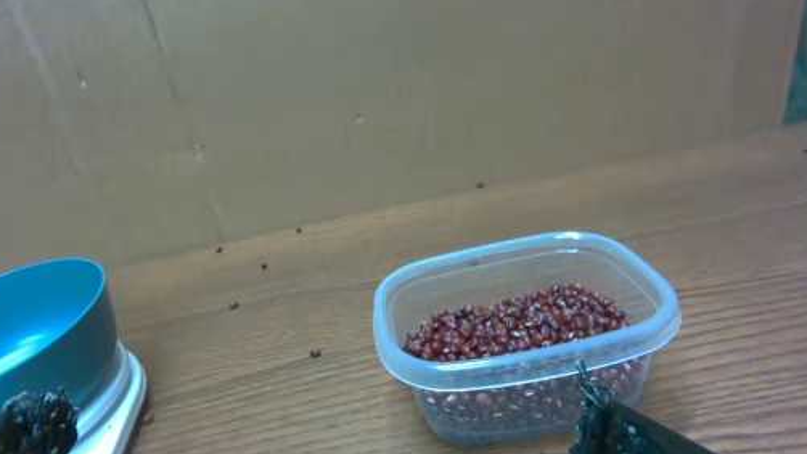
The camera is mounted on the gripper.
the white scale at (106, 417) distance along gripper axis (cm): 19.8
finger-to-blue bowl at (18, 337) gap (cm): 42.3
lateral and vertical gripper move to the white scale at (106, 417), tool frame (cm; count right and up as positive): (-15.5, -19.4)
